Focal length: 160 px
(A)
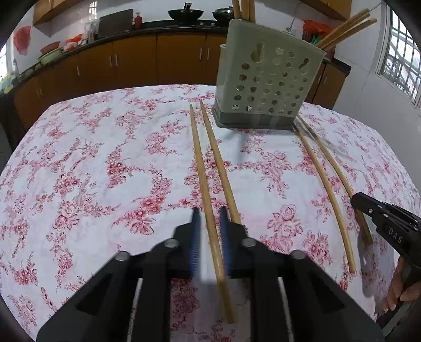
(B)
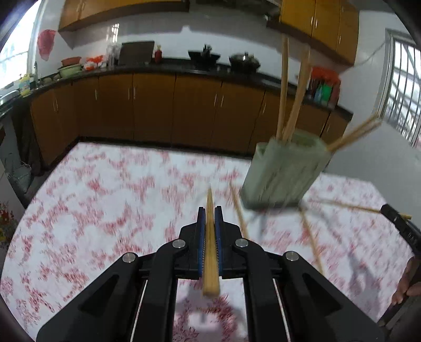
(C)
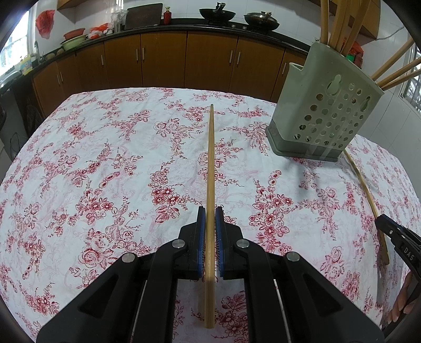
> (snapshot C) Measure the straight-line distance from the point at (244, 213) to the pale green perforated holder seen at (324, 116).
13.8 centimeters
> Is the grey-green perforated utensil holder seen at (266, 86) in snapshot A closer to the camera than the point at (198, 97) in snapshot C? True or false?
True
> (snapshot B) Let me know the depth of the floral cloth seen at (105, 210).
22.2 centimeters
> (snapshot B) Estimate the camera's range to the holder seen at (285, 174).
23.6 centimeters
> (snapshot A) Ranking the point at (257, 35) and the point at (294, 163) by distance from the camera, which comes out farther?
The point at (294, 163)
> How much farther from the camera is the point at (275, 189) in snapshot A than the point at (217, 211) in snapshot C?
4.4 centimeters
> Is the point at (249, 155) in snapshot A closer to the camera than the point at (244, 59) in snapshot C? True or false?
True
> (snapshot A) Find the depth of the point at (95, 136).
17.9 centimeters
